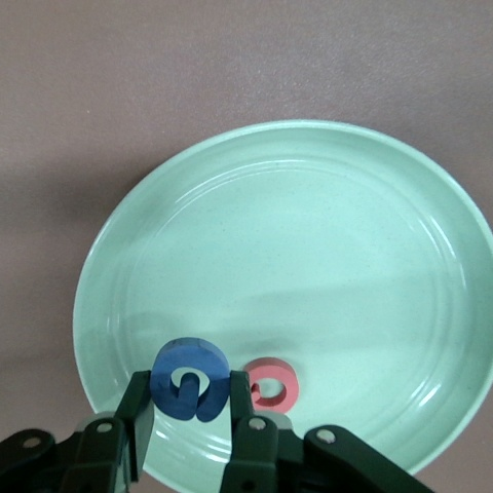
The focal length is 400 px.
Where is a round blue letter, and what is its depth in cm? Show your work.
Pixel: (190, 381)
Edges: (186, 420), (194, 338)
Span in pixels = sqrt((194 - 186)**2 + (420 - 338)**2) = 82 px
Physical span ~ 3.0 cm
Depth = focal length * physical span / span in pixels = 400 * 3.0 / 82 = 14.6 cm
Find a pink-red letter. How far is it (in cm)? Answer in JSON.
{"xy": [273, 383], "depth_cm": 20.7}
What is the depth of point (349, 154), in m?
0.172
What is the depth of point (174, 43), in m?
0.172
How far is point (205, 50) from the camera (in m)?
0.173
